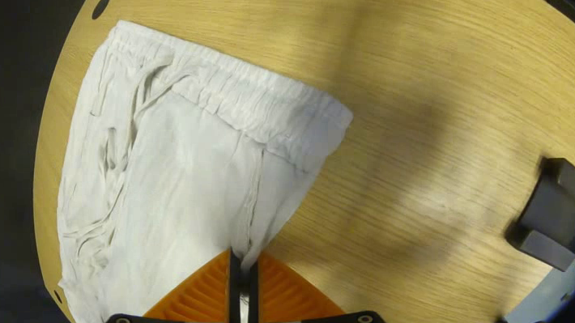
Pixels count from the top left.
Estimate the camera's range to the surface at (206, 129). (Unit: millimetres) 167 mm
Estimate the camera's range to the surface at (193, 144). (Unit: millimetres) 170 mm
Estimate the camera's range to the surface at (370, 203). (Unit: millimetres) 139 mm
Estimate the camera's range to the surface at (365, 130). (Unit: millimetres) 141 mm
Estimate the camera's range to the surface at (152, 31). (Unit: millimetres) 204 mm
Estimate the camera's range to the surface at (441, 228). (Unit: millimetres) 123 mm
